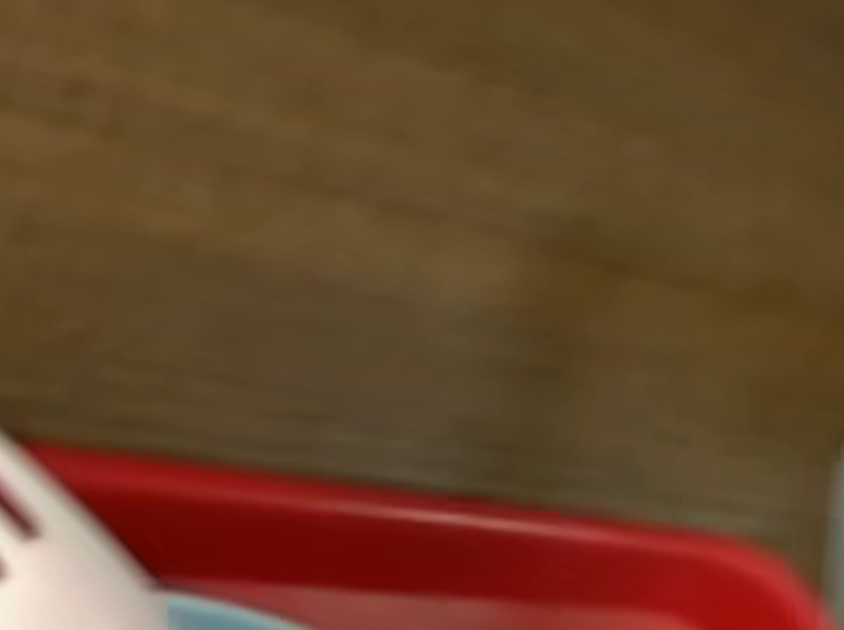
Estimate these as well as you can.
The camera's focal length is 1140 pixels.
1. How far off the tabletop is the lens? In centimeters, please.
15.2
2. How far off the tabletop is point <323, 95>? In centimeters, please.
0.0
